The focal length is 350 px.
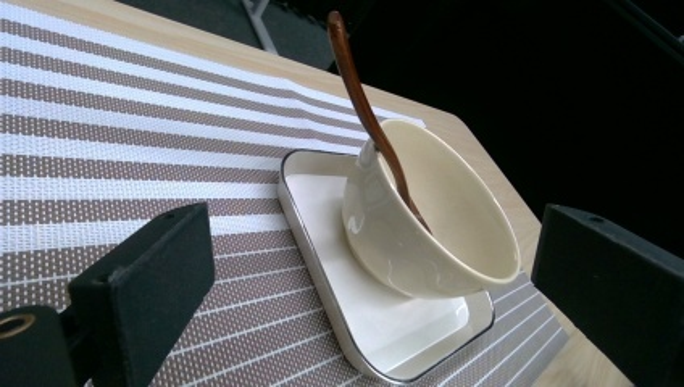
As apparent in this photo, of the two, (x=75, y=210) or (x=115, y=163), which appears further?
(x=115, y=163)

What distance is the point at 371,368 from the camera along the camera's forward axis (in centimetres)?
16.9

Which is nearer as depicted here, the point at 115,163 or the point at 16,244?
the point at 16,244

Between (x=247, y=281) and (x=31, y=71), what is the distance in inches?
5.90

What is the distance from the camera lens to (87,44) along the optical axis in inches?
8.07

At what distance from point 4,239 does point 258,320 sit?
0.102 metres

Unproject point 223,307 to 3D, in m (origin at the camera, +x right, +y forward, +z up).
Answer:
(-0.054, 0.159, -0.052)

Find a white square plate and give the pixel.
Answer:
(347, 321)

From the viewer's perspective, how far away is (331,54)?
2.293 metres

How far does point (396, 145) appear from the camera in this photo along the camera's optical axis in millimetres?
242

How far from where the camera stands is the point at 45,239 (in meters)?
0.134

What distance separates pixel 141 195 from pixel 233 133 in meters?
0.082

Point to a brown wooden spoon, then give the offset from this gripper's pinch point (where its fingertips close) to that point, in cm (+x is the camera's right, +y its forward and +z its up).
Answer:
[363, 104], offset (0.0, 4.8, 4.9)

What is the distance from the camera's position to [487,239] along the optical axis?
240 millimetres

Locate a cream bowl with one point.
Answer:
(436, 234)

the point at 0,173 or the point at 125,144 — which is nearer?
the point at 0,173

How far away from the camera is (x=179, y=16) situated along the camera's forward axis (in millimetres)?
1524

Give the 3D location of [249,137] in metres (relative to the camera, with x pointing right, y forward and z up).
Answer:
(-0.064, 0.240, 0.038)

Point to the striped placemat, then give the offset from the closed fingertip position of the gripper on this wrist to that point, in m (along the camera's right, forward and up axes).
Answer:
(121, 145), offset (-0.122, 0.064, 0.032)

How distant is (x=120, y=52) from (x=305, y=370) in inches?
8.51

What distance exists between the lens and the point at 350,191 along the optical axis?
210 mm
